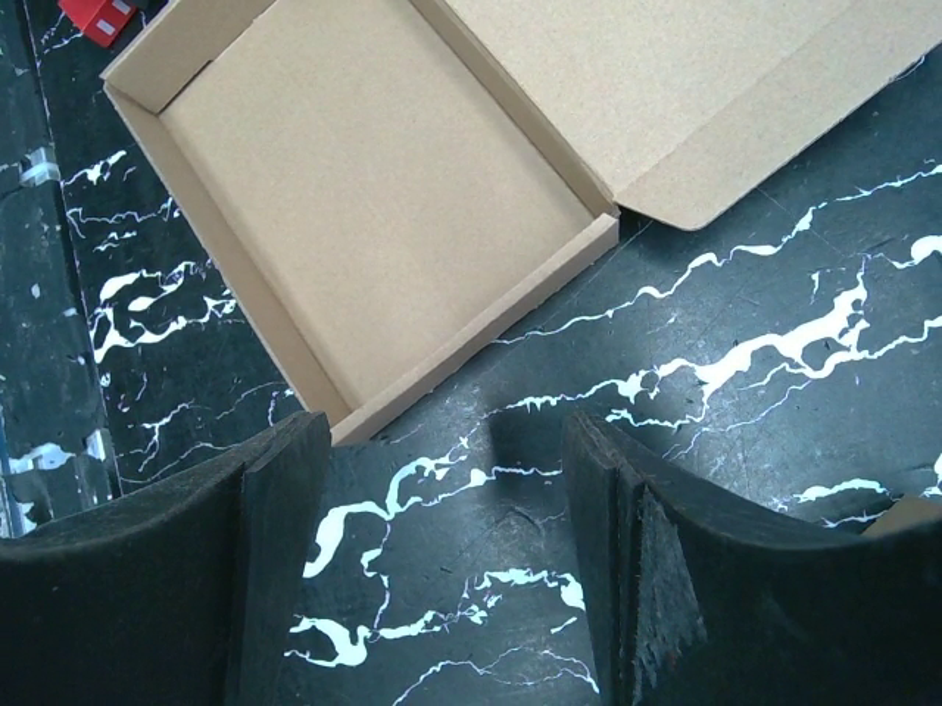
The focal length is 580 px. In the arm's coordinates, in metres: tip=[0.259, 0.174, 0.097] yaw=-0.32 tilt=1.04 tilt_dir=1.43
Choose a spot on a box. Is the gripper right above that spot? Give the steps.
Box: pixel (380, 172)
Where the gripper would land: (507, 427)
Gap right in the picture ≈ -0.053 m
Gap up in the picture ≈ 0.110 m
Picture right, in the arm's axes = (cos(yaw), sin(yaw)) = (cos(-0.32), sin(-0.32)) = (0.949, -0.315)
Picture up, in the arm's axes = (-sin(yaw), cos(yaw)) = (0.315, 0.949)
Move = gap right × picture right + gap up × picture up = -0.053 × (0.949, -0.315) + 0.110 × (0.315, 0.949) = (-0.016, 0.121) m
New position = tip + move = (0.259, 0.174) + (-0.016, 0.121) = (0.243, 0.295) m
Distance to move = √((-0.016)² + 0.121²) = 0.122 m
Lined up (within 0.02 m)? 0.122 ≥ 0.02, so no
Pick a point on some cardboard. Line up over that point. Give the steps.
Cardboard: pixel (674, 102)
Where the gripper would land: (507, 427)
Gap right in the picture ≈ 0.066 m
Gap up in the picture ≈ 0.104 m
Picture right, in the arm's axes = (cos(yaw), sin(yaw)) = (cos(-0.32), sin(-0.32)) = (0.949, -0.315)
Picture up, in the arm's axes = (-sin(yaw), cos(yaw)) = (0.315, 0.949)
Move = gap right × picture right + gap up × picture up = 0.066 × (0.949, -0.315) + 0.104 × (0.315, 0.949) = (0.095, 0.078) m
New position = tip + move = (0.259, 0.174) + (0.095, 0.078) = (0.354, 0.252) m
Distance to move = √(0.095² + 0.078²) = 0.123 m
Lined up before moving (within 0.02 m)? 0.123 ≥ 0.02, so no
